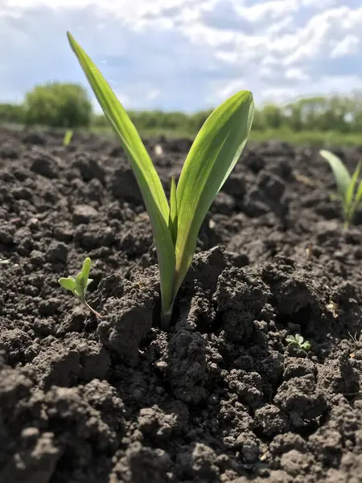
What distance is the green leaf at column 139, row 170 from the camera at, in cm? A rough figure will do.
19 cm
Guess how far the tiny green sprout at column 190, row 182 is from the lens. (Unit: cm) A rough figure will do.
20 cm
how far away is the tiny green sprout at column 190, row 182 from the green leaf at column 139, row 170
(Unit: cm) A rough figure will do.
2 cm
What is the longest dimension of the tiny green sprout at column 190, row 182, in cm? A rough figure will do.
9 cm
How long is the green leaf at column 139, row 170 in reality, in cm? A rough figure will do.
8 cm
